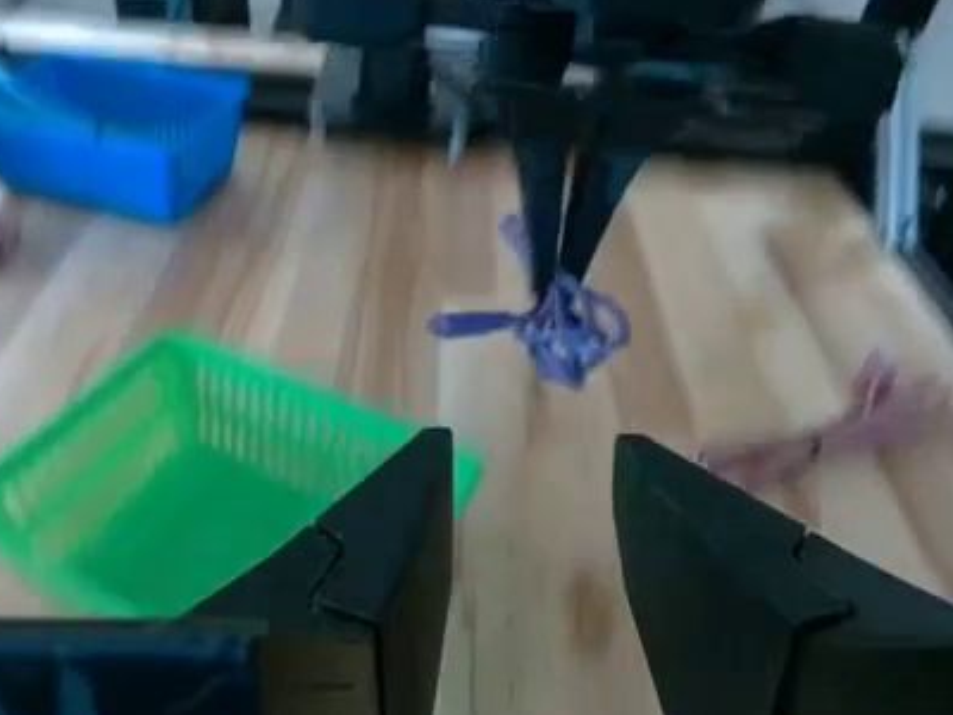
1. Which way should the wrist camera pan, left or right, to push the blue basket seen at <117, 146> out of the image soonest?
right
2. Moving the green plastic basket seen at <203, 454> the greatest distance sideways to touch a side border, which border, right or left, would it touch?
right
